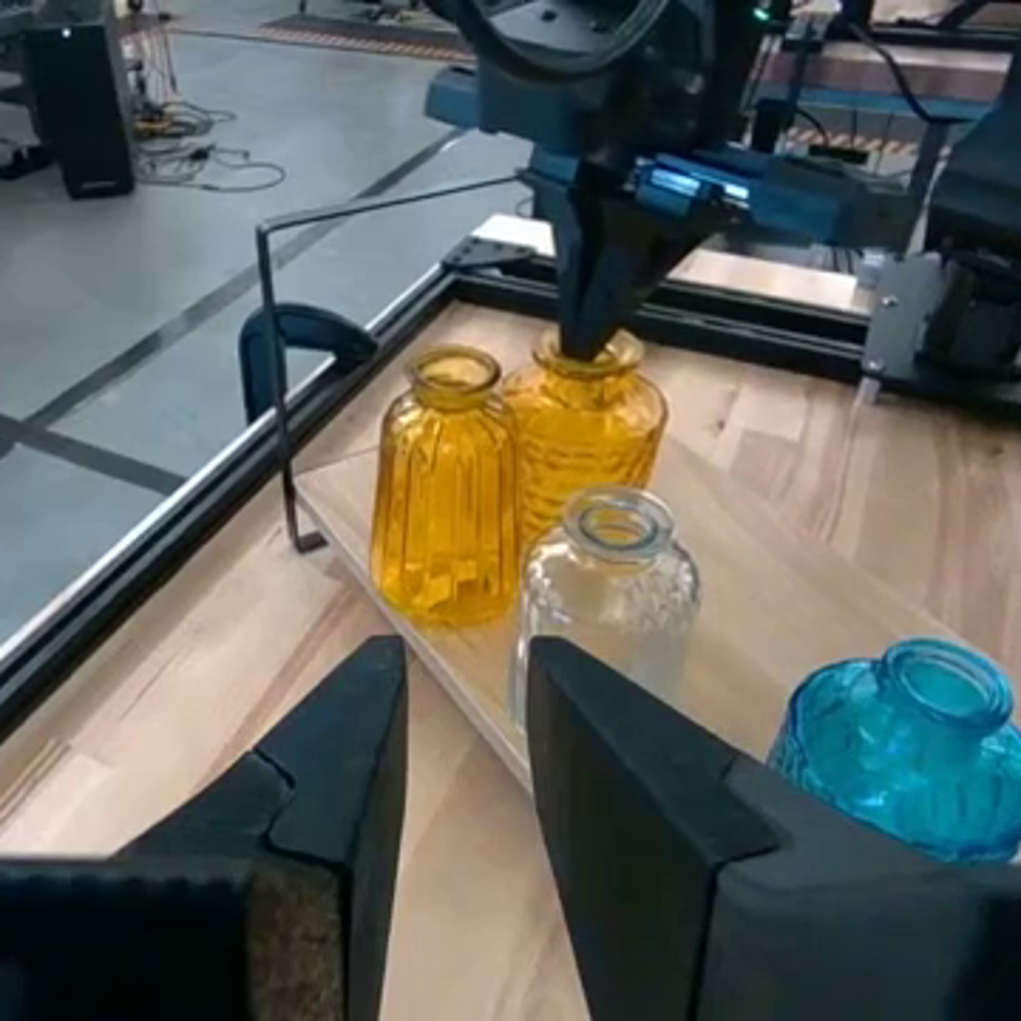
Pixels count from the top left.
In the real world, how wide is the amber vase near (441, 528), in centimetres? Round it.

5 cm

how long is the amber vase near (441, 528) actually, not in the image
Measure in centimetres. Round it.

12 cm

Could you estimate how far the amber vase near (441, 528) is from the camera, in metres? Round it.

0.37 m

